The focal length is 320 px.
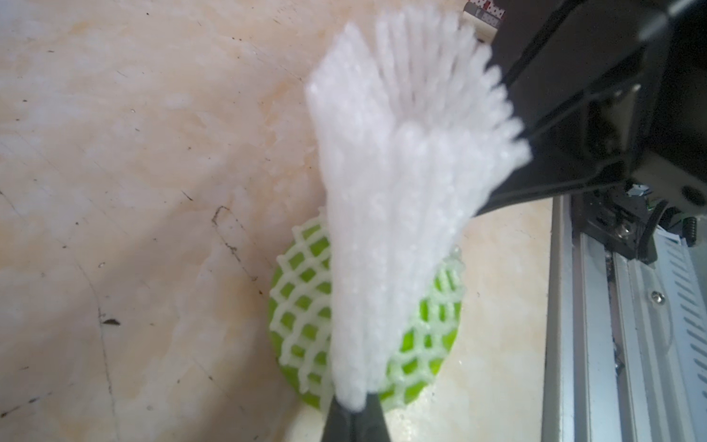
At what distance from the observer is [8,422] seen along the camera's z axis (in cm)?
10.8

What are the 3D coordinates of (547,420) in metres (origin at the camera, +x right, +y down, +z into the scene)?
(0.104, 0.101, 0.170)

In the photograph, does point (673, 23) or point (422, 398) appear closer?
point (673, 23)

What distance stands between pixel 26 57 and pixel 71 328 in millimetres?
164

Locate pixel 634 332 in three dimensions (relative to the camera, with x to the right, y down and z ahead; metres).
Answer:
(0.194, 0.072, 0.220)

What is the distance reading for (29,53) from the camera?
191 millimetres

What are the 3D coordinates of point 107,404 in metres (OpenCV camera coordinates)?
(-0.092, 0.064, 0.118)

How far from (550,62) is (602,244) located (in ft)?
0.750

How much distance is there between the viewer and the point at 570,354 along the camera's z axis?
196 mm

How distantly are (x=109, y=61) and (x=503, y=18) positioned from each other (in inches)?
9.12

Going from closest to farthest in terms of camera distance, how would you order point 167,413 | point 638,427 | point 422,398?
1. point 167,413
2. point 422,398
3. point 638,427

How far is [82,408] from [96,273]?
51 millimetres

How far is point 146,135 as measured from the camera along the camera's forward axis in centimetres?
18.6

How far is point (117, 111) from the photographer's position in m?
0.189

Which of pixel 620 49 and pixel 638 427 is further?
pixel 638 427

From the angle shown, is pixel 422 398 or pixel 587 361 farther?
pixel 587 361

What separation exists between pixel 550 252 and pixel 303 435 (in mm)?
214

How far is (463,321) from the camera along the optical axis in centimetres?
18.5

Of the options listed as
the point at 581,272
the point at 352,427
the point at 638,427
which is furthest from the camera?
the point at 581,272

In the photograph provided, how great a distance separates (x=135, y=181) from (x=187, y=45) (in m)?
0.123

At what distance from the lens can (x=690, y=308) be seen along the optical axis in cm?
25.0

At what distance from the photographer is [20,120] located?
0.168m

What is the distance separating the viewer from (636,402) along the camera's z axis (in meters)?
0.190
